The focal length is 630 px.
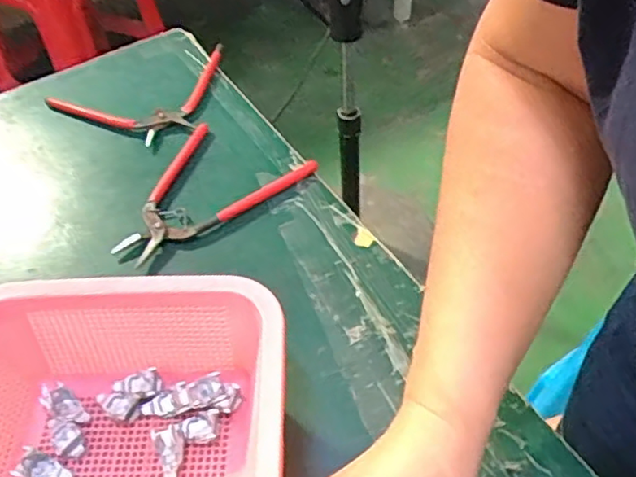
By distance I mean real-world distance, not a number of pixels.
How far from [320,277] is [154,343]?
12.7 centimetres

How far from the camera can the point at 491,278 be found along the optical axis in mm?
316

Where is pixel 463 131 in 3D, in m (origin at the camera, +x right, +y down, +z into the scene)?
(0.077, -0.056, 0.330)

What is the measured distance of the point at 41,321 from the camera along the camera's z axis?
0.373m

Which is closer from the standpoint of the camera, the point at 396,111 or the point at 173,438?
the point at 173,438

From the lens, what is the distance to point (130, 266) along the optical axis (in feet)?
1.519

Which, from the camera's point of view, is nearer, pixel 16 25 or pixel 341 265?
pixel 341 265

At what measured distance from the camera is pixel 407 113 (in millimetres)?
1679

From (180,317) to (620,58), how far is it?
267mm

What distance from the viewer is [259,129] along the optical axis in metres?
0.554

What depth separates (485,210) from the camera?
0.316 metres

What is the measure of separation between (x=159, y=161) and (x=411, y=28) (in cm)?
159.0

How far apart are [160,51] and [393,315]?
361mm

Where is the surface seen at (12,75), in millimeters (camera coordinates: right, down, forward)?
(-743, -397, 1521)

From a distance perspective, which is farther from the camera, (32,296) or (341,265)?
(341,265)

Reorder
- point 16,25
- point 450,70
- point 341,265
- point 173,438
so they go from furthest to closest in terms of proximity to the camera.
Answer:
point 450,70
point 16,25
point 341,265
point 173,438

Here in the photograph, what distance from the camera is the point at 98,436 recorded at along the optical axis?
1.242 feet

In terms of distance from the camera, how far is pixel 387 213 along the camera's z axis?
1.451 m

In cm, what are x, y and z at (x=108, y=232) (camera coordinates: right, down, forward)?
(-16.2, -0.5, 48.4)

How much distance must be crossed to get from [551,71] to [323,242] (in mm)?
218

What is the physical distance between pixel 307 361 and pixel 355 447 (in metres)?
0.062

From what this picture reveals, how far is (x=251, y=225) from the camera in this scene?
1.587 ft

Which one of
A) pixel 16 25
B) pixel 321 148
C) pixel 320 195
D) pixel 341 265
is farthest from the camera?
pixel 321 148
